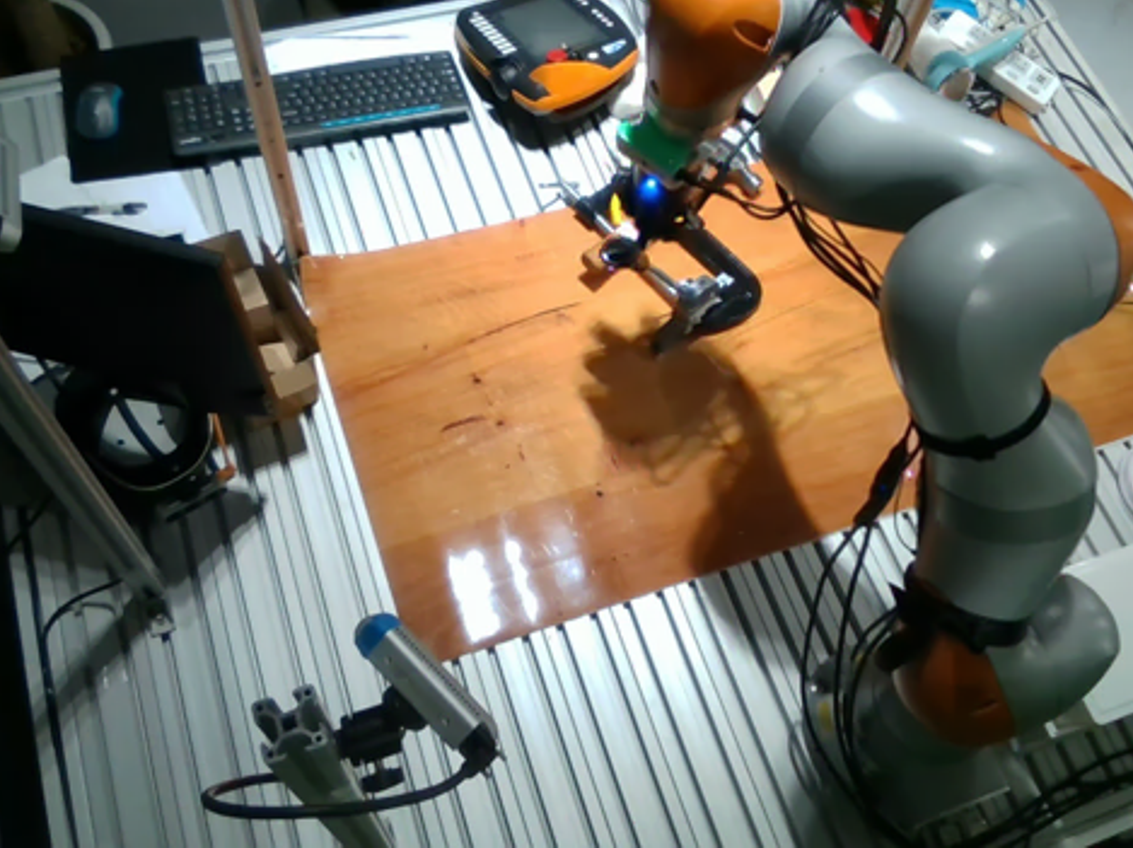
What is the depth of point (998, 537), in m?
0.89
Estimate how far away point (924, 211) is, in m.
0.90
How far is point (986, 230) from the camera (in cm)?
78.4
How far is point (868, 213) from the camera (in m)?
0.91
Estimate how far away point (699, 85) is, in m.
1.05
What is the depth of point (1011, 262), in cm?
77.0
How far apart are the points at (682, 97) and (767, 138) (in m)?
0.16
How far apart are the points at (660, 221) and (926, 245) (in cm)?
53.9
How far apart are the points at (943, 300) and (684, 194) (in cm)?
51.8
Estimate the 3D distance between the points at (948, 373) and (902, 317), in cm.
5.2
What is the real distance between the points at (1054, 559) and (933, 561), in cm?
9.7
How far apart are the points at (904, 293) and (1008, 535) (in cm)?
23.2
